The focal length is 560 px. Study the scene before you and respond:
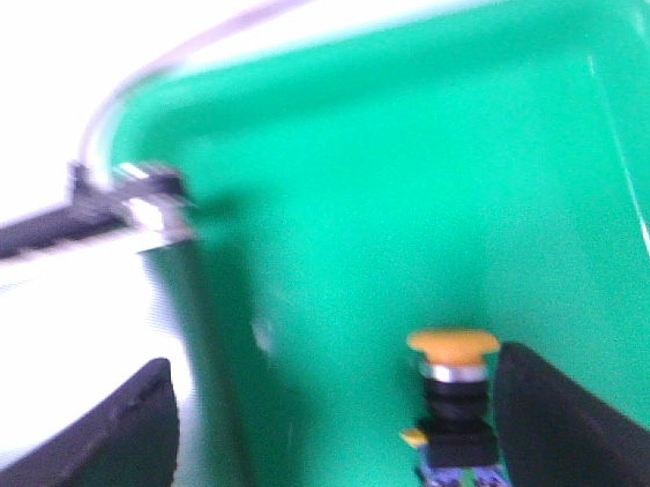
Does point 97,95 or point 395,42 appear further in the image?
point 97,95

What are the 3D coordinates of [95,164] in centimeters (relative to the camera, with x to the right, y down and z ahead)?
(-10.7, -3.7, 26.8)

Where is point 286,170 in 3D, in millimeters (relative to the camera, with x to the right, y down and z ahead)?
(-18, -35, 272)

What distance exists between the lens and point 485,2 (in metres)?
0.252

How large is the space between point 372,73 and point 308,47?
0.031m

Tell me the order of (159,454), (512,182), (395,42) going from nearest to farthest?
(159,454) → (395,42) → (512,182)

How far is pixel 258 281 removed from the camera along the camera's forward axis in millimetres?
267

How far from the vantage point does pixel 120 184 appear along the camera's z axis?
0.206 m

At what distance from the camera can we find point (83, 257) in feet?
0.676

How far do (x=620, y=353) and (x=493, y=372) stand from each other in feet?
0.190

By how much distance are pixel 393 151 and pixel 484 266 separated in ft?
0.230

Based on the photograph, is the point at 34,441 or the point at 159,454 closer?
the point at 159,454

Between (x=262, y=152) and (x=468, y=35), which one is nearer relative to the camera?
(x=468, y=35)

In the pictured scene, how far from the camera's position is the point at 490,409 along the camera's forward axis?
247 millimetres

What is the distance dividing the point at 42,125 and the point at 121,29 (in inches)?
2.37

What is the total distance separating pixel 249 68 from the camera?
0.809 feet

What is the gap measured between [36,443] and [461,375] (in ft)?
0.558

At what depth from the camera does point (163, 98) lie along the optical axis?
247 mm

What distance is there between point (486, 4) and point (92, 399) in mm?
235

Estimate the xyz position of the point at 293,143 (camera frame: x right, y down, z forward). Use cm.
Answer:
(-1.5, -4.8, 27.3)

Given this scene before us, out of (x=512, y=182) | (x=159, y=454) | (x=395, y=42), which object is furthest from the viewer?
(x=512, y=182)

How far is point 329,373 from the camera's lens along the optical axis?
0.864ft

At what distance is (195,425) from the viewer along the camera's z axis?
8.43 inches
